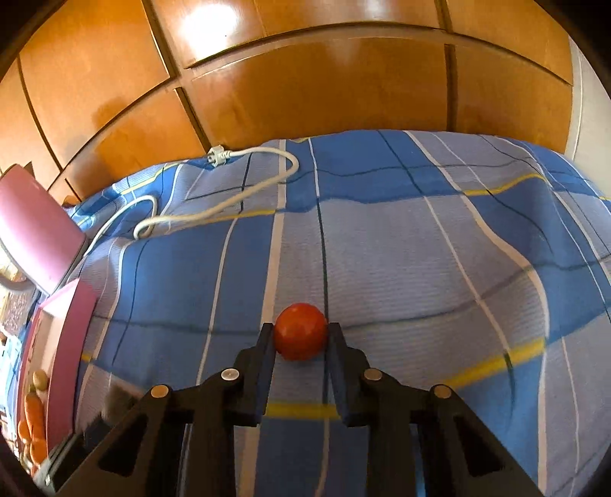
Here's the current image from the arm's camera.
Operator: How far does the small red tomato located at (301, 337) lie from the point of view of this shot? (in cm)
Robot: 10.4 centimeters
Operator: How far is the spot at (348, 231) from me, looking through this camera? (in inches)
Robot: 6.6 inches
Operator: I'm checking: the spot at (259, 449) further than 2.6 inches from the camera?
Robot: yes
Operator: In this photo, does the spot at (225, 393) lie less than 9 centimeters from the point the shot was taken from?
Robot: yes
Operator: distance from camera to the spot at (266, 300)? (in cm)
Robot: 15.0 centimeters
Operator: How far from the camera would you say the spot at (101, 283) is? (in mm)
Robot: 204 millimeters
